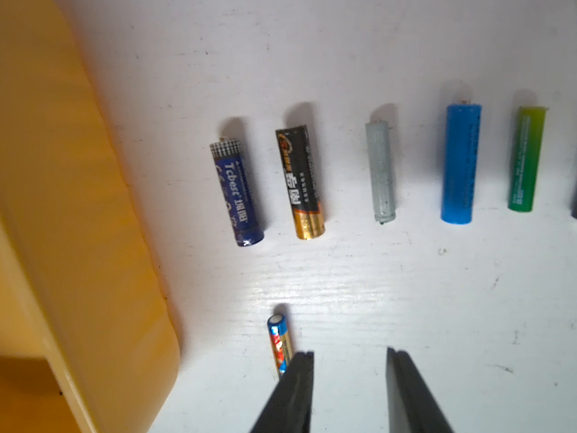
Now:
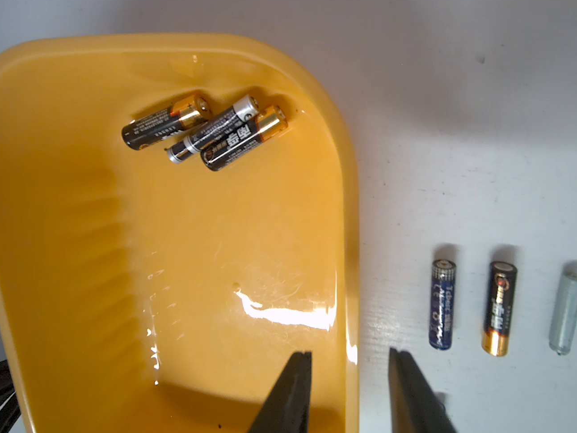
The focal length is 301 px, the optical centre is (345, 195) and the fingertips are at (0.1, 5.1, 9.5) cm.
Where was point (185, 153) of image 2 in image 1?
out of view
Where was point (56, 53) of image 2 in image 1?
out of view
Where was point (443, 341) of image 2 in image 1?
[243, 236]
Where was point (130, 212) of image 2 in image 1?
out of view
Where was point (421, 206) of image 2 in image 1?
[186, 76]
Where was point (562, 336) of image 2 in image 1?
[379, 200]
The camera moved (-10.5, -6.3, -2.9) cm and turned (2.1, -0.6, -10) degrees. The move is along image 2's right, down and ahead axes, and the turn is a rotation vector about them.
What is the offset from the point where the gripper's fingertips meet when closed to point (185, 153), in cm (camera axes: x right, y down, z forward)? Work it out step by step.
Match in image 1: out of view, so can't triangulate
Estimated depth ≈ 16.8 cm
Right of the camera = (x - centre x) × depth / focal length = (185 - 345) × 16.8 / 301 = -8.9 cm
Down from the camera = (y - centre y) × depth / focal length = (153 - 195) × 16.8 / 301 = -2.3 cm
Offset = (right, down, depth) - fingertips = (-8.9, -2.3, 16.8) - (0.1, 5.1, 9.5) = (-9.0, -7.4, 7.3) cm
If I closed now, would that point be between the fingertips? no
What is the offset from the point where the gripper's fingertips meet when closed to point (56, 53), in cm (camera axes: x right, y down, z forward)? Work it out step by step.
Match in image 1: out of view, so can't triangulate
Estimated depth ≈ 11.1 cm
Right of the camera ≈ -10.7 cm
Down from the camera ≈ -4.9 cm
Offset = (right, down, depth) - fingertips = (-10.7, -4.9, 11.1) - (0.1, 5.1, 9.5) = (-10.8, -10.0, 1.6) cm
If I closed now, would that point be between the fingertips? no
